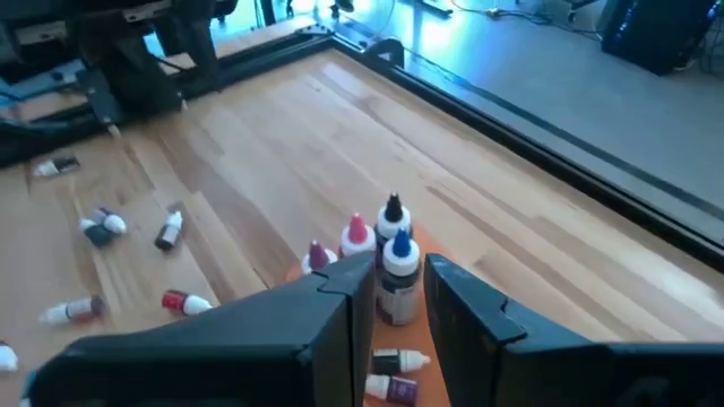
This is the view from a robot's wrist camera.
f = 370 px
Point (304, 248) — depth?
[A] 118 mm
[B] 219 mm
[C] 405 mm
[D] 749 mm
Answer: C
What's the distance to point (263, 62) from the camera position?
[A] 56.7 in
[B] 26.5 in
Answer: B
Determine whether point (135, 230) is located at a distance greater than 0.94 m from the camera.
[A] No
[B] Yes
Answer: A
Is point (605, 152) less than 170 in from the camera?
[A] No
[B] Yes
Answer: B
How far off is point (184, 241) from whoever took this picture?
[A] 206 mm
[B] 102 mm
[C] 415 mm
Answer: C
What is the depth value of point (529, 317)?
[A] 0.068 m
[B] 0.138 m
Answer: A
